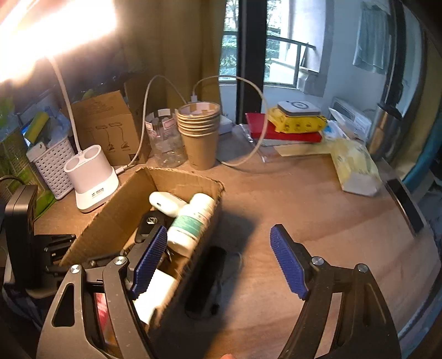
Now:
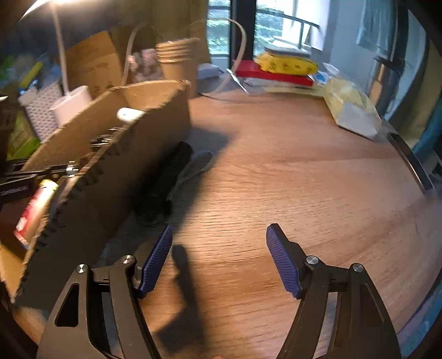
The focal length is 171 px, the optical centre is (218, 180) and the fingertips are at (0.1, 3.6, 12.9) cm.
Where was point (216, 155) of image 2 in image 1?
[246, 244]
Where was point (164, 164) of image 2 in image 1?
[205, 267]
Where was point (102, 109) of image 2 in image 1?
[132, 192]
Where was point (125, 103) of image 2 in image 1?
[152, 184]
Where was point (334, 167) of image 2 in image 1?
[338, 239]
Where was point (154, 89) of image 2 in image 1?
[184, 178]
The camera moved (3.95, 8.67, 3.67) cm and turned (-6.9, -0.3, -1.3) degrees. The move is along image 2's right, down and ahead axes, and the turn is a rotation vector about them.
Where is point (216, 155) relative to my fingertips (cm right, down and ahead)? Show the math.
In image 1: (246, 244)
Lens distortion: small
Corrected for the turn = (246, 244) rotated by (6.9, 0.3, 1.3) degrees = (245, 222)
Disparity in y = 222 - 155 = 67 px
Pixels from centre = 222 - 180 = 42 px
Depth = (focal length * move down - pixels from centre * move ahead) / disparity = (171 * 8.67 - 42 * 3.67) / 67 = (1482.57 - 154.14) / 67 = 1328.43 / 67 = 19.8 cm
Right of the camera = (x - centre x) * depth / focal length = (216 - 218) * 19.8 / 171 = -0.2 cm
Down from the camera = (y - centre y) * depth / focal length = (155 - 180) * 19.8 / 171 = -2.9 cm
From the fingertips = (right, down, depth) - fingertips = (-0.2, -2.9, 19.8) - (0.1, 3.6, 12.9) = (-0.3, -6.5, 6.9) cm
Would closing now pinch that exact spot? no
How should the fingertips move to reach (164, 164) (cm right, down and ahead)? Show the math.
In image 1: (205, 267)
Lens distortion: too large to triangulate
Estimated depth: about 16.6 cm
Right of the camera: about -5.4 cm
Down from the camera: about -1.7 cm
From the fingertips = (right, down, depth) - fingertips = (-5.4, -1.7, 16.6) - (0.1, 3.6, 12.9) = (-5.5, -5.3, 3.7) cm
Would closing now pinch that exact spot? no
